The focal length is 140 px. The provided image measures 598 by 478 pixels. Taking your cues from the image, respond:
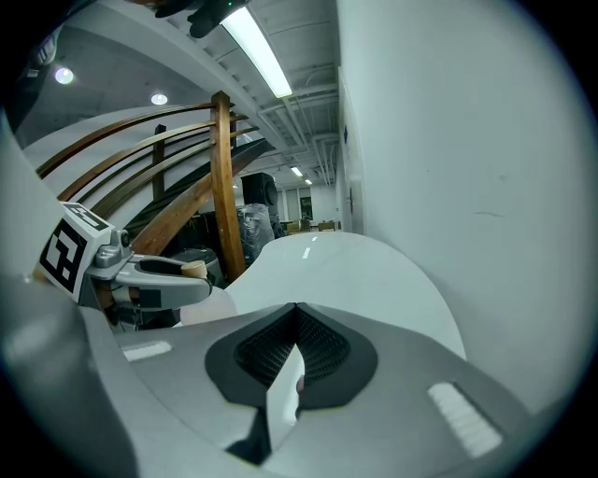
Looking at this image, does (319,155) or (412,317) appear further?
(319,155)

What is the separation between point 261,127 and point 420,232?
95.71 inches

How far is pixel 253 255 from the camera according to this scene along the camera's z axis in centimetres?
173.5

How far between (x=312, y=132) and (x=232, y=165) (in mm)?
1617

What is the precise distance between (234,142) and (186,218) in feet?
9.75

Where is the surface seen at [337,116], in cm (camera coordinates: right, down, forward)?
(57.6, -168.8, 159.4)

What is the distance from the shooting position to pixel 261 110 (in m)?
1.47

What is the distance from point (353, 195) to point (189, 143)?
2939mm

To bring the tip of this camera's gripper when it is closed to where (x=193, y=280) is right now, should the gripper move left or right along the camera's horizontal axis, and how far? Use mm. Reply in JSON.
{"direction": "left", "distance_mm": 97}

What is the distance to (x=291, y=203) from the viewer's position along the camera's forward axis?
4.13 meters

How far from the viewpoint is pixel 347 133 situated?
130.1cm

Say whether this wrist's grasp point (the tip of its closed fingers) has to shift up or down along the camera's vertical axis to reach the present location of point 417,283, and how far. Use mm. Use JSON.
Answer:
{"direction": "down", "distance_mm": 51}

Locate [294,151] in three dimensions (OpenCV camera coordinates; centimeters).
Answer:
(-4.2, -188.5, 287.2)

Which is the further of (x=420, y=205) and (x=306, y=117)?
(x=306, y=117)

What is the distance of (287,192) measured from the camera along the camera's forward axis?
4.08 meters

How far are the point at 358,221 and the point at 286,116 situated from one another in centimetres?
173.7

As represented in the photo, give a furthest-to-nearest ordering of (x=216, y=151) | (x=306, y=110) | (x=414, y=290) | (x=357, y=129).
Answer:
(x=306, y=110) → (x=216, y=151) → (x=357, y=129) → (x=414, y=290)

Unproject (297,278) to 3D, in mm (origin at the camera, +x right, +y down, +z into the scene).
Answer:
(2, 116, 378)

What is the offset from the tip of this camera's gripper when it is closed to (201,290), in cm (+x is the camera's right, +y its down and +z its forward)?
(-9.0, 0.3, 1.7)

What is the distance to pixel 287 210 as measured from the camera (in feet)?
13.86

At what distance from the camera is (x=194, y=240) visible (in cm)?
139.5

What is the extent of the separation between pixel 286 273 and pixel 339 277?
0.16 meters

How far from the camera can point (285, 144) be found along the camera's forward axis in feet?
8.34

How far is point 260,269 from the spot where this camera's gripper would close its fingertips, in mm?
378

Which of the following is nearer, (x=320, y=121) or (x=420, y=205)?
(x=420, y=205)

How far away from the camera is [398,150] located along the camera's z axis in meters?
0.37

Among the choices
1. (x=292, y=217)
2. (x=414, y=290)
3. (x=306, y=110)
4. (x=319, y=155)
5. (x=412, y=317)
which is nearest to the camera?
(x=412, y=317)
